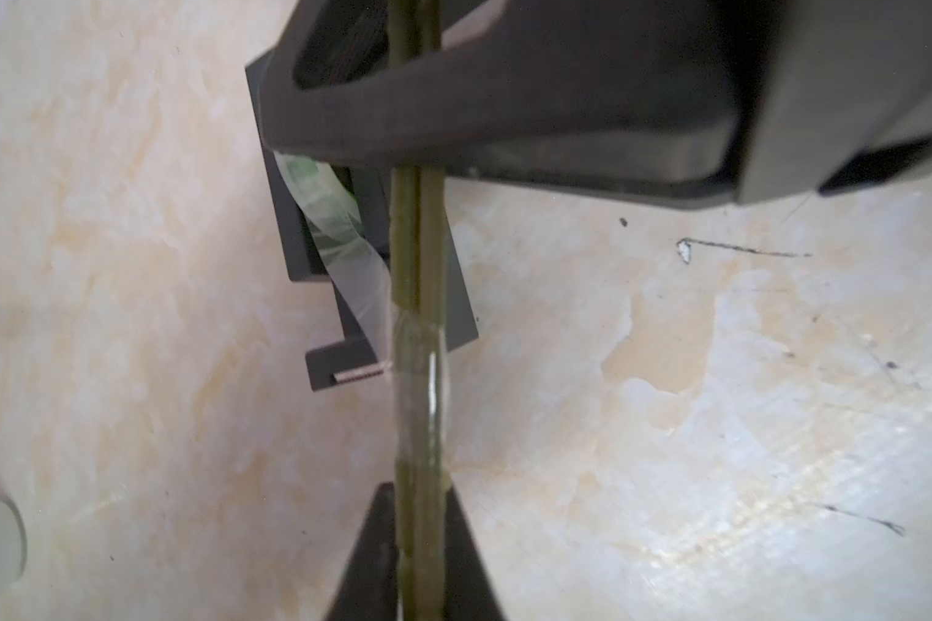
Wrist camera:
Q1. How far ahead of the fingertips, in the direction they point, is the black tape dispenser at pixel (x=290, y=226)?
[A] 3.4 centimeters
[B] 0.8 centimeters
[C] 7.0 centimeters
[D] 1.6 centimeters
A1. C

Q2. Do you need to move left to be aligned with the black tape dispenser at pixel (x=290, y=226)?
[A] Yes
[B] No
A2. A

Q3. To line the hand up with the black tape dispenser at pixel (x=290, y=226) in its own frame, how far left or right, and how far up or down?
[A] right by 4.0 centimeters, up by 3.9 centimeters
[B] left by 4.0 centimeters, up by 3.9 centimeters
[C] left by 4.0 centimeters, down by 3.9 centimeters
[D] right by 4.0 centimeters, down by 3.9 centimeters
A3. B

